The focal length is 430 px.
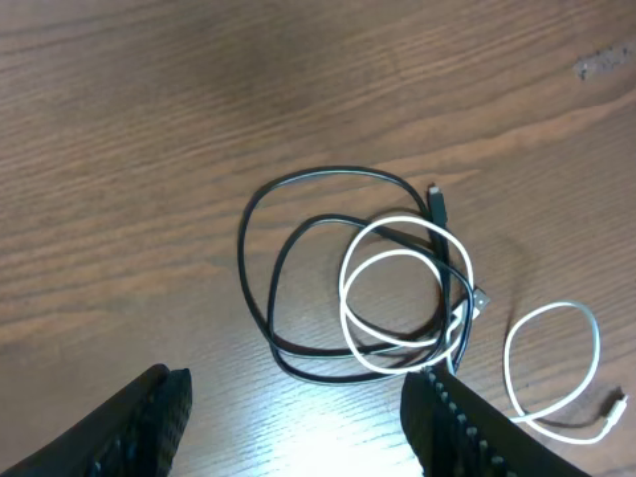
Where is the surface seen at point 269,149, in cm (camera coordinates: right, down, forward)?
(-3.5, -6.5, 31.1)

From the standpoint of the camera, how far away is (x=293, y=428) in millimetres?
306

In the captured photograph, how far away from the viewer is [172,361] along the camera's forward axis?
0.985ft

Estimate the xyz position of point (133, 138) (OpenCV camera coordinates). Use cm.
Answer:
(-13.3, -7.2, 30.3)

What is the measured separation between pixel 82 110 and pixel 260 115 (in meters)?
0.128

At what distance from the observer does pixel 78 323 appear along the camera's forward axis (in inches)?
11.63

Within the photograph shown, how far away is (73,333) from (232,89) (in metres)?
0.208

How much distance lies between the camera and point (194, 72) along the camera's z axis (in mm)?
308

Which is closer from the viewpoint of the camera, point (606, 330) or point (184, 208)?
point (184, 208)

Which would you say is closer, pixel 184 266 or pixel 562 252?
pixel 184 266

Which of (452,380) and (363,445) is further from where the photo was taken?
(363,445)

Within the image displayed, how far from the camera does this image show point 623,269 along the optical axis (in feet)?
1.081

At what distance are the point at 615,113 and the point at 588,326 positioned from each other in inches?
6.39

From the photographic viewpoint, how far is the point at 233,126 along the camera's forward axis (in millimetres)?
309

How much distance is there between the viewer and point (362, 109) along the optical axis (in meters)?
0.318

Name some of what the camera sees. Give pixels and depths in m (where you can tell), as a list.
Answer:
- white cable (345, 286)
- counter (70, 199): 0.298 m
- black cable (334, 168)

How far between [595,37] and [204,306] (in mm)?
356

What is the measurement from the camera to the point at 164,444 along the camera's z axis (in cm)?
8.8
